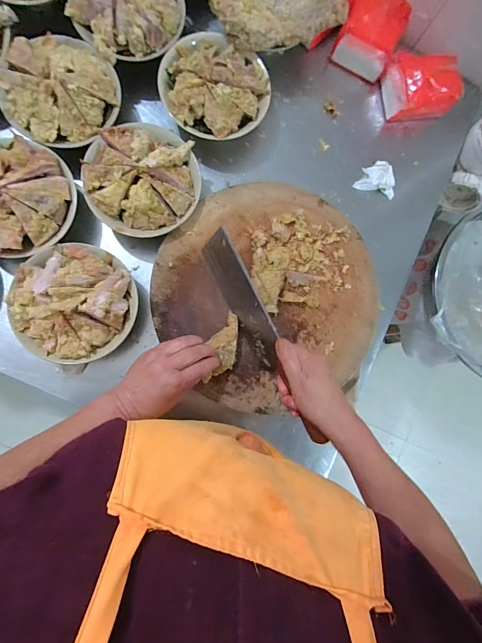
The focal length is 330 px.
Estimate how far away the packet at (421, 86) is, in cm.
56.2
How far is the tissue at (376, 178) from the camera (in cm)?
57.0
